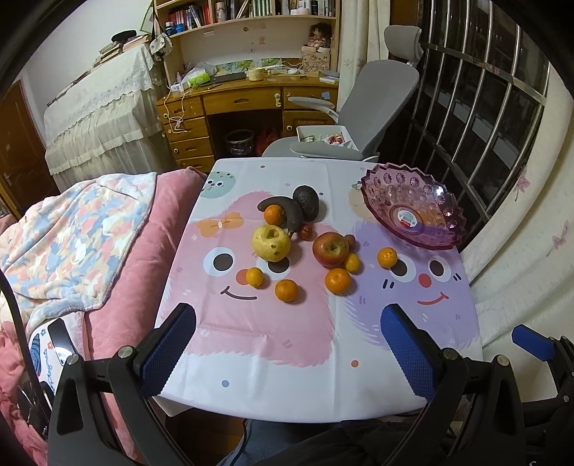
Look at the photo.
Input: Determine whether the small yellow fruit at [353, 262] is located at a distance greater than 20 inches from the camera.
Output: no
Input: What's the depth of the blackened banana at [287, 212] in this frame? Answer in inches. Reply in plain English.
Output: Its depth is about 17.8 inches.
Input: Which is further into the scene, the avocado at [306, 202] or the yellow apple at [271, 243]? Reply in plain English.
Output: The more distant is the avocado.
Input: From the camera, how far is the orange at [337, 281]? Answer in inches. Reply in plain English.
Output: Approximately 14.4 inches.
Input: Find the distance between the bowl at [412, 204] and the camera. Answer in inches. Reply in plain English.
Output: 20.1 inches, roughly.
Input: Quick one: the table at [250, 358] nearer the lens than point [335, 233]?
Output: yes
